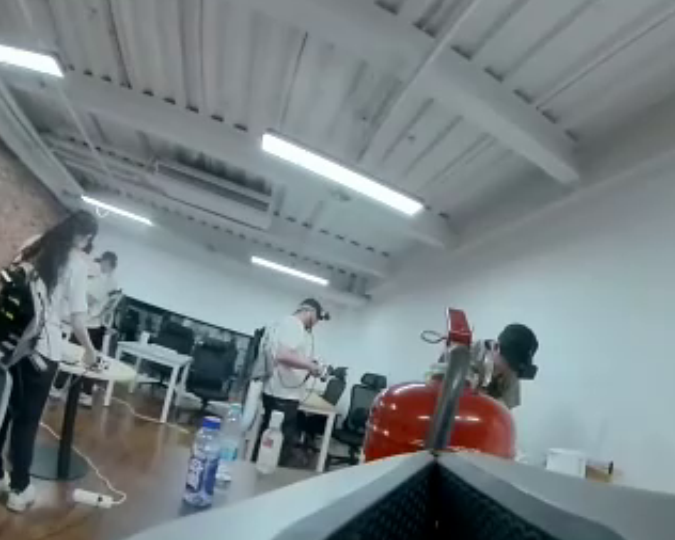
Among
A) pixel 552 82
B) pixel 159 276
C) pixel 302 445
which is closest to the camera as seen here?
pixel 552 82

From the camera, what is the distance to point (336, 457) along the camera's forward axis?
364.8 cm

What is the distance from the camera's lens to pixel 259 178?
394.8 centimetres

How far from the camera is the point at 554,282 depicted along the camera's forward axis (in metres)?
1.944

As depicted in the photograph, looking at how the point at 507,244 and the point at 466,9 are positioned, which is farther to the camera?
the point at 507,244

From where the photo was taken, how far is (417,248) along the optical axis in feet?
14.202

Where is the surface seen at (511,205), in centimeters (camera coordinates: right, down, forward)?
(152.6, -61.2, 258.6)

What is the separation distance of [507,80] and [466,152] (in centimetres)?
80.3

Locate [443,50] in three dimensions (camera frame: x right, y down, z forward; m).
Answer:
(0.530, -1.300, 1.627)

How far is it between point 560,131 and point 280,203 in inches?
137.95

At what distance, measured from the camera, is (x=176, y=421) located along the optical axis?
3.711m

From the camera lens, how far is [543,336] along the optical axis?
190.1cm

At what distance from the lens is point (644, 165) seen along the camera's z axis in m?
1.358

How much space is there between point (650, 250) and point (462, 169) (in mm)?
1758

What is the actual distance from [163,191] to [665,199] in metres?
5.516

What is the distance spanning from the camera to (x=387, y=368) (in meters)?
4.178

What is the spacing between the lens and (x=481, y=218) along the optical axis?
3.015 meters

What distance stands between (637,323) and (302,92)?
2827 mm

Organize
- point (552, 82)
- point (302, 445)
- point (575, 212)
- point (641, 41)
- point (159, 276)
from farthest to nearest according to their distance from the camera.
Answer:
point (159, 276)
point (302, 445)
point (575, 212)
point (552, 82)
point (641, 41)

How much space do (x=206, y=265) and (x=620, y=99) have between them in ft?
18.296

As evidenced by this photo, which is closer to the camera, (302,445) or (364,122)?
(364,122)

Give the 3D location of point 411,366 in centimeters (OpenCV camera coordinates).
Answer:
(82.1, 112.8, 359.5)

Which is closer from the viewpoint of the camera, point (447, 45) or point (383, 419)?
point (383, 419)
